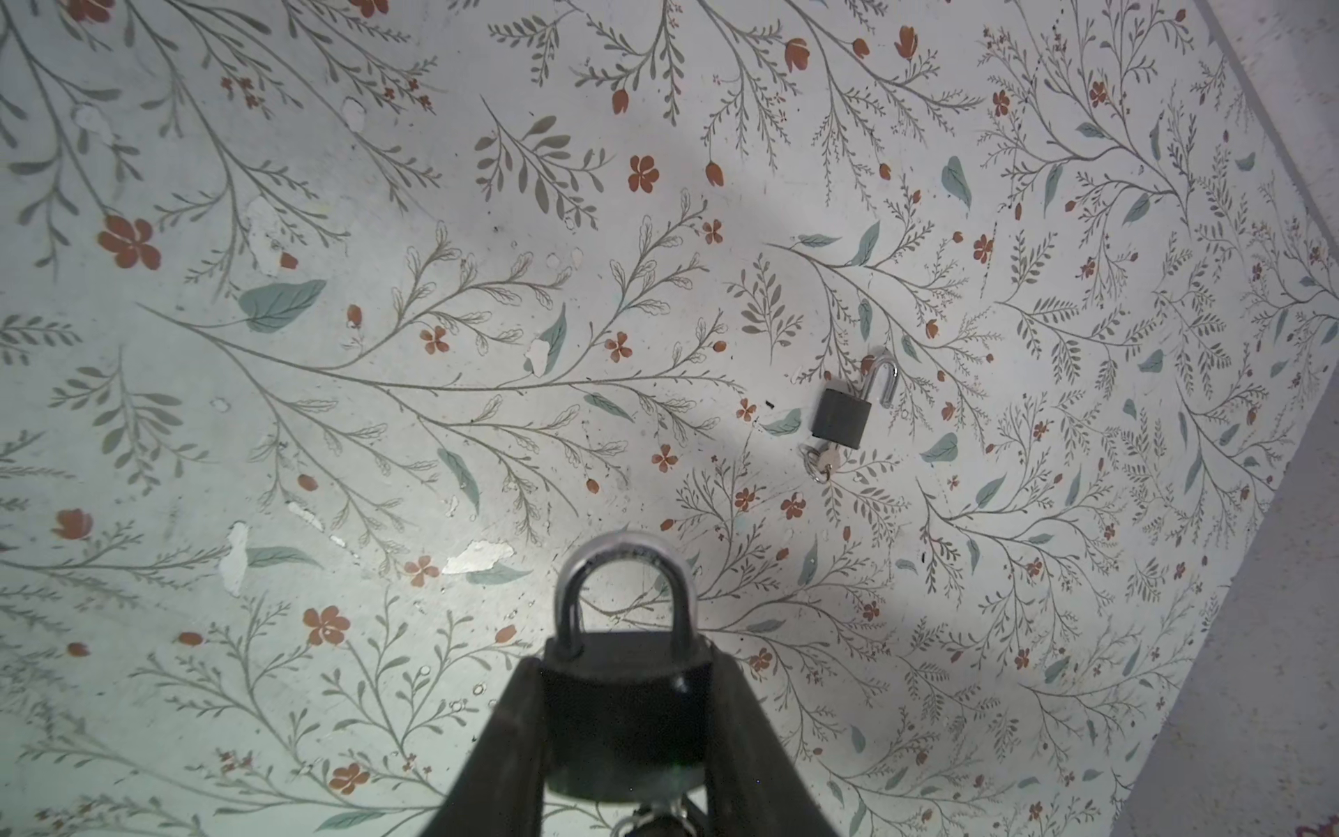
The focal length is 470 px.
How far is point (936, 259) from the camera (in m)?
0.294
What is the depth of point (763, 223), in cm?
25.3
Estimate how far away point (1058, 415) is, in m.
0.353
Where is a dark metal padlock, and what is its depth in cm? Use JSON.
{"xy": [625, 681], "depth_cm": 8.4}
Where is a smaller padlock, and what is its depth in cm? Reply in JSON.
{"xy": [844, 411], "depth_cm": 27.5}
